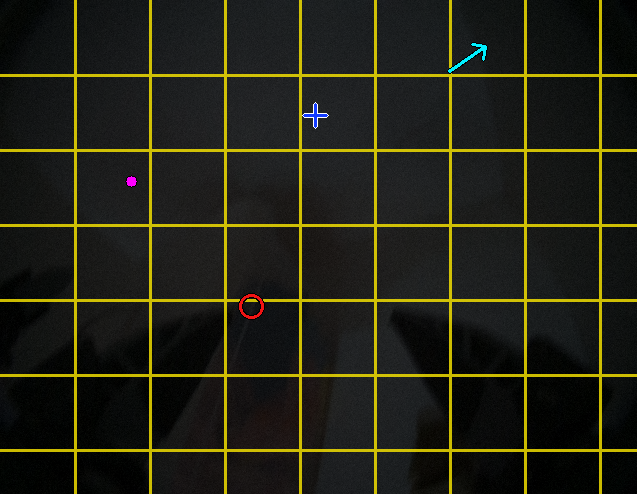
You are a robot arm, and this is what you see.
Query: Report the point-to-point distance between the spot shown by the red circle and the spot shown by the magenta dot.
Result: Roughly 18.7 inches in a straight line.
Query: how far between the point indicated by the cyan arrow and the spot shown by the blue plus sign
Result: It comes to 9.7 inches.
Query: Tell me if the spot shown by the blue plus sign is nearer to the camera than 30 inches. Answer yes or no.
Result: yes
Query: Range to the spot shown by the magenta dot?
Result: It's roughly 19.4 inches from the lens.
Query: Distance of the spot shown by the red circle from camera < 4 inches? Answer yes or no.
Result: no
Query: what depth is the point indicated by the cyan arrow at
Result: Approximately 9.0 inches.
